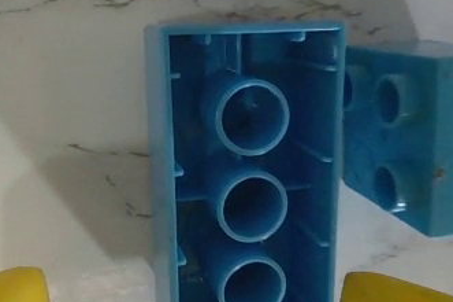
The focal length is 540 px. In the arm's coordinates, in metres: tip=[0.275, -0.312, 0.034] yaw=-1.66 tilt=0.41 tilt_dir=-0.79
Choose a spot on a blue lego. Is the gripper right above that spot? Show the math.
Blue lego: pixel (249, 195)
Going straight down, the gripper lands at: (191, 291)
Error right in the image ≈ 0.012 m
Error up in the image ≈ 0.016 m
Image right, in the arm's axes = (cos(yaw), sin(yaw)) = (cos(-1.66), sin(-1.66)) = (-0.089, -0.996)
Image up, in the arm's axes = (-sin(yaw), cos(yaw)) = (0.996, -0.089)
Move = error right * image right + error up * image up = 0.012 * (-0.089, -0.996) + 0.016 * (0.996, -0.089) = (0.015, -0.013) m
Target = tip + move = (0.275, -0.312) + (0.015, -0.013) = (0.290, -0.325) m
Distance to move = sqrt(0.015^2 + (-0.013)^2) = 0.01985 m
Lined up (within 0.02 m)? 0.01985 < 0.02, so yes
